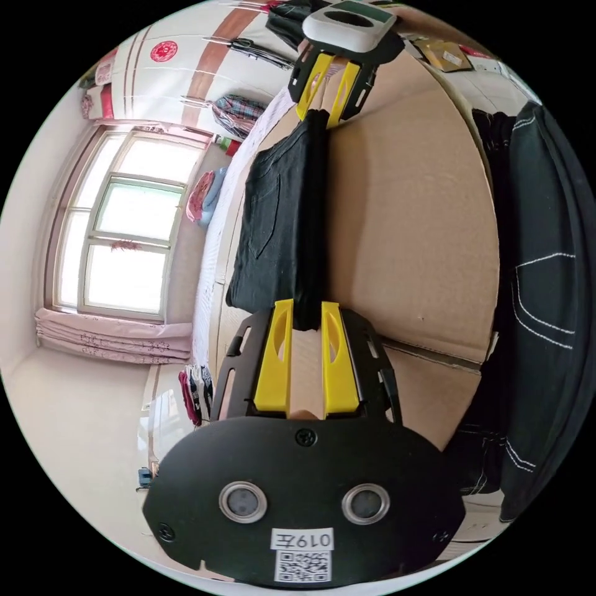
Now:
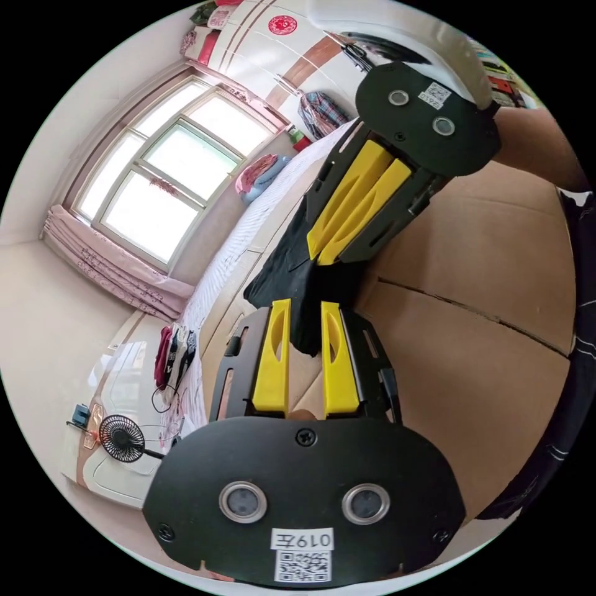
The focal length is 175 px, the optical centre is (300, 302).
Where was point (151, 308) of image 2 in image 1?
[163, 358]
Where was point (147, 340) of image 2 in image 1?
[172, 387]
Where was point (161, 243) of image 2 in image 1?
[146, 297]
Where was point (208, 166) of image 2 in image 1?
[156, 207]
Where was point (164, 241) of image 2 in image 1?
[148, 293]
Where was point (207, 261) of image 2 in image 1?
[193, 294]
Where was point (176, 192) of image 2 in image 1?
[138, 245]
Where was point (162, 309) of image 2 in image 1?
[173, 354]
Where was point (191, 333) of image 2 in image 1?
[203, 368]
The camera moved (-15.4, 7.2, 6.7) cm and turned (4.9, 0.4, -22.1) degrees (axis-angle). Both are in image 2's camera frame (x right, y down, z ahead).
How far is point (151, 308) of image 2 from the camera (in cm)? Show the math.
Same point in image 1: (163, 358)
Lens distortion: too large to triangulate
Depth by eye: about 185.2 cm
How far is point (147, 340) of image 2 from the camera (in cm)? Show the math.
Same point in image 1: (172, 387)
Lens distortion: too large to triangulate
Depth by eye: about 142.3 cm
